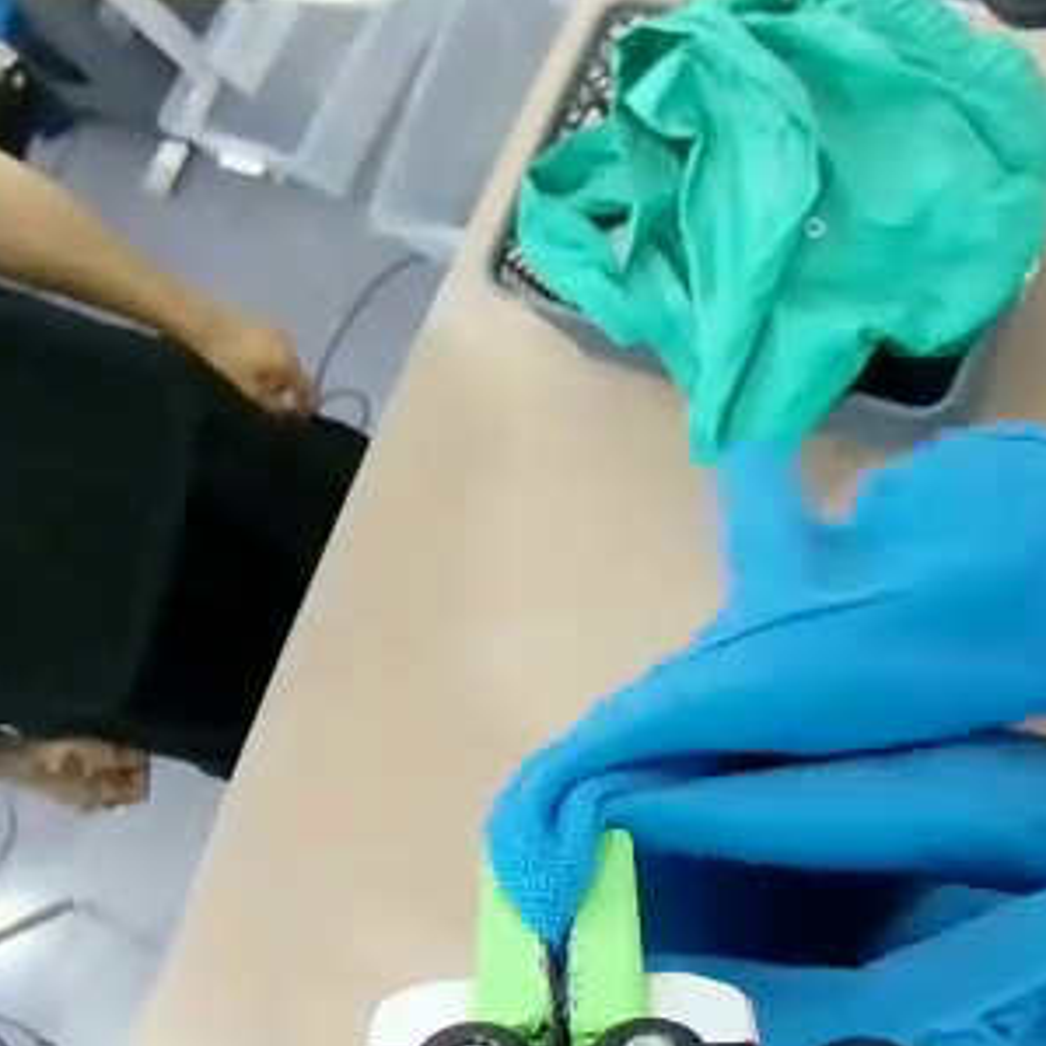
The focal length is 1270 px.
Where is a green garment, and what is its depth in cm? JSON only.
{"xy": [816, 183], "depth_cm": 58.9}
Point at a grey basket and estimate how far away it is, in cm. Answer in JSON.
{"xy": [900, 397], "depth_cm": 67.4}
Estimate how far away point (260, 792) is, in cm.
87.9
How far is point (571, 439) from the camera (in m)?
0.86
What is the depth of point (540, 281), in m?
0.76
